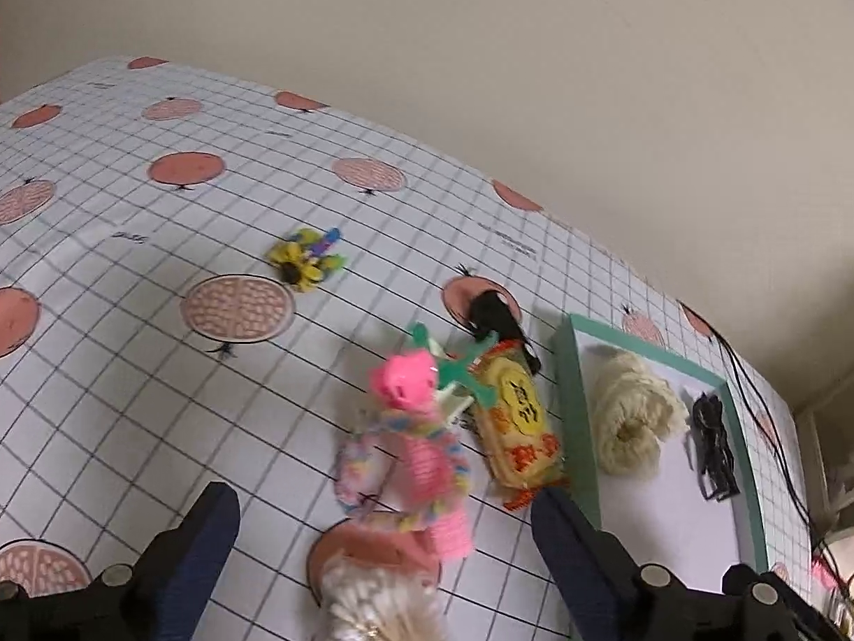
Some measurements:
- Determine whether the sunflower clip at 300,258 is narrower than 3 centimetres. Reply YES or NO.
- NO
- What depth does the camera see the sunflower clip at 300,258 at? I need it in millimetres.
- 257 millimetres
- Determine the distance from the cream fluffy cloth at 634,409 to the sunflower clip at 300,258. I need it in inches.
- 9.9 inches
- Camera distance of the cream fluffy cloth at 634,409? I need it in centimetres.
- 27.1 centimetres
